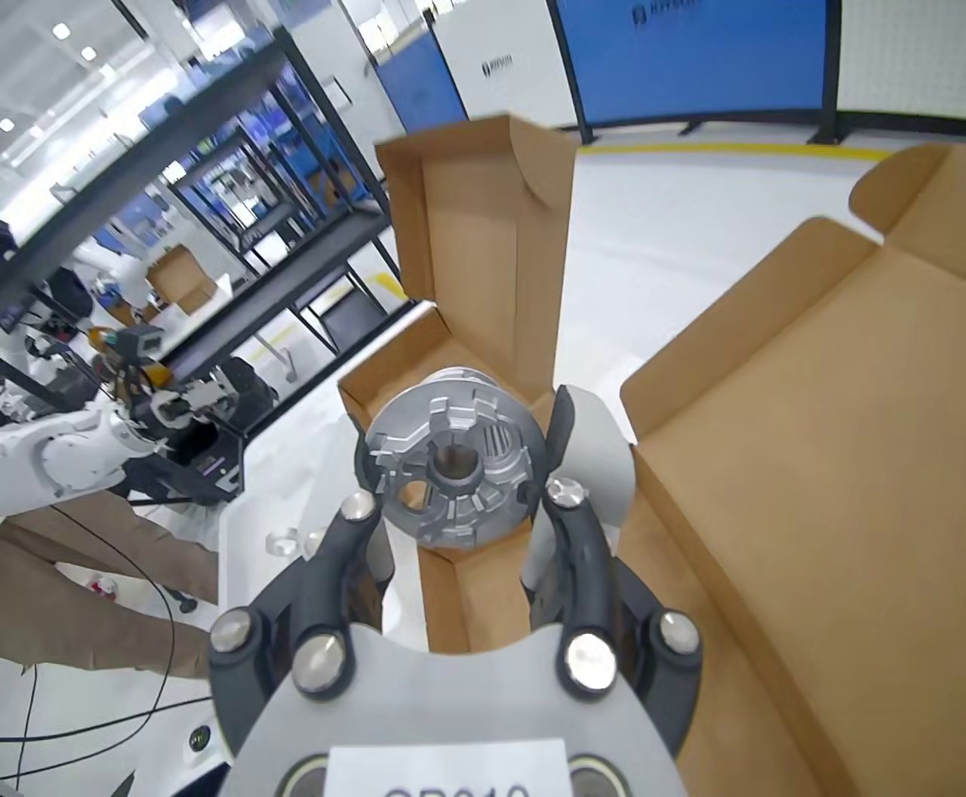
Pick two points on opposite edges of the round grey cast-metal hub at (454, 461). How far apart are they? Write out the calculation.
Physical span ≈ 5.5 cm
Edge pixels: (392, 399), (517, 524)
Apparent span = √((517 - 392)² + (524 - 399)²) = 177 px
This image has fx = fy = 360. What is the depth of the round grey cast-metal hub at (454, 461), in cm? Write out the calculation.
Depth = focal length · physical span / apparent span = 360 · 5.5 / 177 = 11.2 cm
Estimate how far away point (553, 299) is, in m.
0.319
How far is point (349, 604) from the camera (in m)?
0.070
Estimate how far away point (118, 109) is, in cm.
316.2
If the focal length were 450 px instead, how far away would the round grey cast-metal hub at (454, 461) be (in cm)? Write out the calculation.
Depth = focal length · physical span / apparent span = 450 · 5.5 / 177 = 14.0 cm
